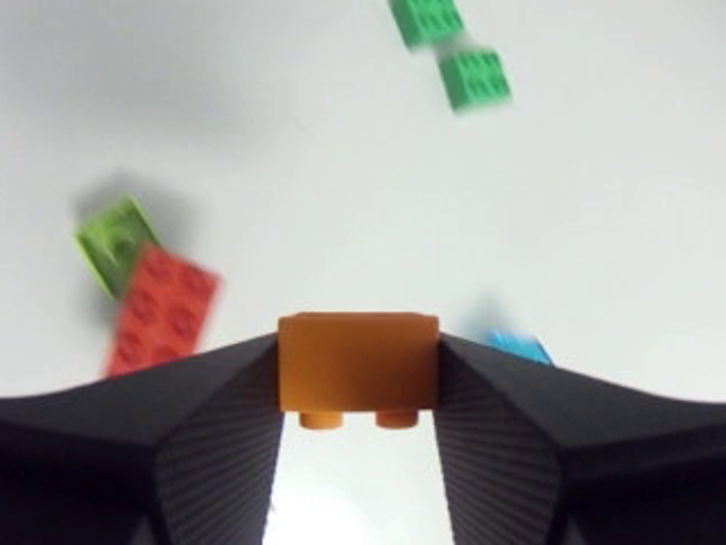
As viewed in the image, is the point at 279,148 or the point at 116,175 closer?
the point at 116,175

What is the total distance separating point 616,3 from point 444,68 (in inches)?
8.26

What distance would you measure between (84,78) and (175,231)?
8.8 cm

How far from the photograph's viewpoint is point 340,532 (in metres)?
0.25

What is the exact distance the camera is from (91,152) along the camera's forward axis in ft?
0.69

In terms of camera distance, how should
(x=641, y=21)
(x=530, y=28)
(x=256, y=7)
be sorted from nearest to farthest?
(x=256, y=7), (x=530, y=28), (x=641, y=21)

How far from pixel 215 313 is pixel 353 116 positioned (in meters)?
0.12

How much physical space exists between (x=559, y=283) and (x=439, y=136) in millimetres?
118

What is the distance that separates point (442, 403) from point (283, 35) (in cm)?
21.9

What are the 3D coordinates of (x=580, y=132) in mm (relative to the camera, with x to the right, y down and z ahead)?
(147, -92, 318)

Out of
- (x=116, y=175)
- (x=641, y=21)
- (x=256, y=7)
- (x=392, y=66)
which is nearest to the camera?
(x=116, y=175)

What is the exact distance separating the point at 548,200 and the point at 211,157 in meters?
0.20

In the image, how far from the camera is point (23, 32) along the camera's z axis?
19.5 cm

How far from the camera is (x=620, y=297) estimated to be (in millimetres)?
324

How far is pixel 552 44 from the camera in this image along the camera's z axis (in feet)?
1.03

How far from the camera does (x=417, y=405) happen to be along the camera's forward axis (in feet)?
0.32

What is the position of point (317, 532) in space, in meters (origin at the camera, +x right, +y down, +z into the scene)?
(-0.023, 0.135, 0.242)

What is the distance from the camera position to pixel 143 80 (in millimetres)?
219

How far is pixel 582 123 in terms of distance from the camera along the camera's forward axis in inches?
12.59

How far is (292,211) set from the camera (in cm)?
24.5

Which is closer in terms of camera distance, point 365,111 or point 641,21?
point 365,111

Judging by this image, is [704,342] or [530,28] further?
[704,342]

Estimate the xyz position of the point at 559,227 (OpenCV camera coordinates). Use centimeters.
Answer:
(12.3, -2.6, 30.6)
